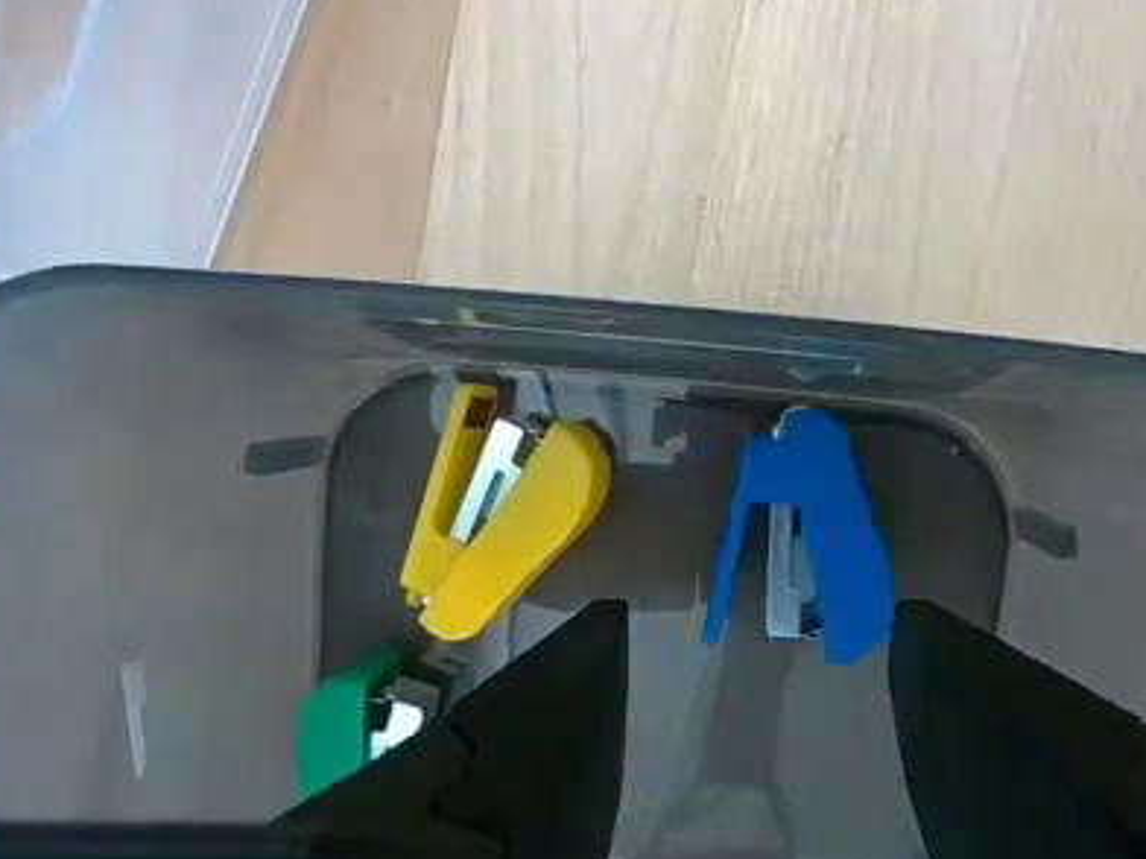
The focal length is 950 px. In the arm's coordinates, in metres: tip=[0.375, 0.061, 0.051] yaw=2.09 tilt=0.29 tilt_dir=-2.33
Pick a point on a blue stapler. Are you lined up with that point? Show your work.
Blue stapler: pixel (831, 574)
Where the gripper would land: (756, 565)
Offset right in the picture ~ 0.011 m
Offset up in the picture ~ 0.002 m
Picture right, in the arm's axes = (cos(yaw), sin(yaw)) = (cos(2.09), sin(2.09)) = (-0.496, 0.868)
Picture up, in the arm's axes = (-sin(yaw), cos(yaw)) = (-0.868, -0.496)
Move = offset right * picture right + offset up * picture up = 0.011 * (-0.496, 0.868) + 0.002 * (-0.868, -0.496) = (-0.007, 0.009) m
Target = tip + move = (0.375, 0.061) + (-0.007, 0.009) = (0.368, 0.070) m
Length of the move = sqrt((-0.007)**2 + 0.009**2) = 0.011 m
Lined up (within 0.02 m)? 0.011 < 0.02, so yes
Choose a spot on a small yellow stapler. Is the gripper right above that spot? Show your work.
Small yellow stapler: pixel (515, 495)
Where the gripper would land: (756, 565)
Offset right in the picture ~ -0.040 m
Offset up in the picture ~ 0.013 m
Picture right, in the arm's axes = (cos(yaw), sin(yaw)) = (cos(2.09), sin(2.09)) = (-0.496, 0.868)
Picture up, in the arm's axes = (-sin(yaw), cos(yaw)) = (-0.868, -0.496)
Move = offset right * picture right + offset up * picture up = -0.040 * (-0.496, 0.868) + 0.013 * (-0.868, -0.496) = (0.009, -0.041) m
Target = tip + move = (0.375, 0.061) + (0.009, -0.041) = (0.384, 0.020) m
Length of the move = sqrt(0.009**2 + (-0.041)**2) = 0.042 m
Lined up (within 0.02 m)? 0.042 >= 0.02, so no
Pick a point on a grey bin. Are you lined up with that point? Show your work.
Grey bin: pixel (150, 439)
Where the gripper would land: (756, 565)
Offset right in the picture ~ -0.111 m
Offset up in the picture ~ 0.022 m
Picture right, in the arm's axes = (cos(yaw), sin(yaw)) = (cos(2.09), sin(2.09)) = (-0.496, 0.868)
Picture up, in the arm's axes = (-sin(yaw), cos(yaw)) = (-0.868, -0.496)
Move = offset right * picture right + offset up * picture up = -0.111 * (-0.496, 0.868) + 0.022 * (-0.868, -0.496) = (0.036, -0.107) m
Target = tip + move = (0.375, 0.061) + (0.036, -0.107) = (0.411, -0.046) m
Length of the move = sqrt(0.036**2 + (-0.107)**2) = 0.113 m
Lined up (within 0.02 m)? 0.113 >= 0.02, so no
